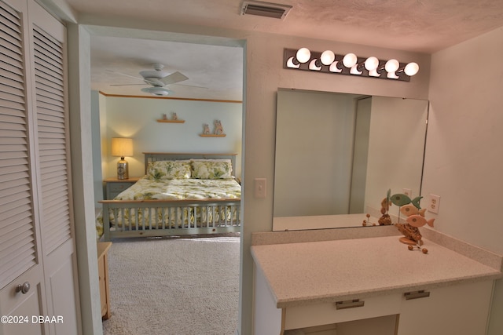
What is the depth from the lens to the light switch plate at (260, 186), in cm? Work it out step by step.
Edges: (260, 177), (260, 198)
True size across the view ≈ 12.6 cm
Size in pixels = 198 − 177 = 21 px
Focal length ≈ 240 px
Depth = focal length × true size / size in pixels = 240 × 12.6 / 21 = 144.0 cm
